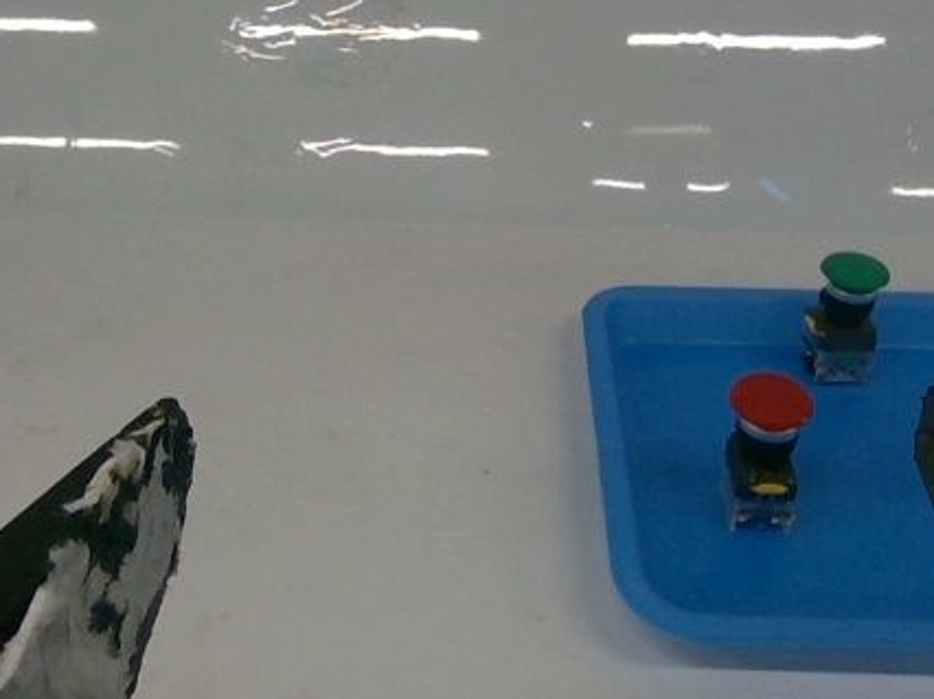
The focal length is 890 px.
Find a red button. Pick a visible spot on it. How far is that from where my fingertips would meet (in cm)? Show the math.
Where the fingertips would meet: pixel (557, 426), depth: about 10.0 cm
Red button: pixel (770, 402), depth: about 40.6 cm
Ahead = object depth - fingertip depth = 40.6 - 10.0 = 30.6 cm
Right of the fingertips: about 12.5 cm
Down from the fingertips: about 5.8 cm
Total distance = sqrt(ahead^2 + right^2 + down^2) = sqrt(30.6^2 + 12.5^2 + 5.8^2) = 33.6 cm
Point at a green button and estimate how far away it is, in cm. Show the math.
Pixel: (849, 270)
Edge pixels: (823, 273), (889, 273)
Size in pixels = 889 - 823 = 66 px
Actual size: about 3.8 cm
Distance = focal length * actual size / size in pixels = 890 * 3.8 / 66 = 51.2 cm
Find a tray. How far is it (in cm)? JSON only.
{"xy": [669, 557], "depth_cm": 41.8}
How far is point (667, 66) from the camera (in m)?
0.707
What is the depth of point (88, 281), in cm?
64.5
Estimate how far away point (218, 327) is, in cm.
59.9
